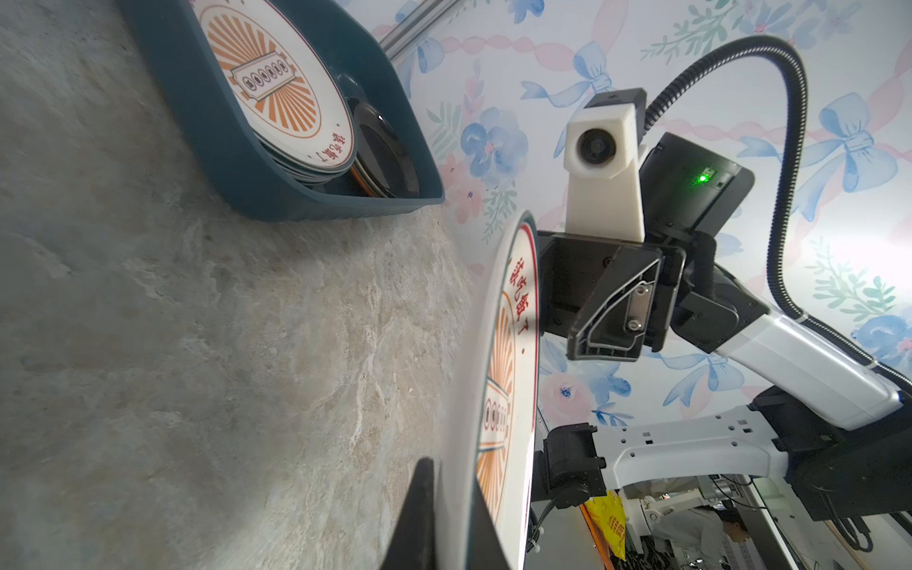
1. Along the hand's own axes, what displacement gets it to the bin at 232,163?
Left: 5.8 in, up: 2.5 in and forward: 6.6 in
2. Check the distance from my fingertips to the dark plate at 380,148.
17.6 in
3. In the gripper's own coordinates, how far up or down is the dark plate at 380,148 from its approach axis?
Up: 2.0 in
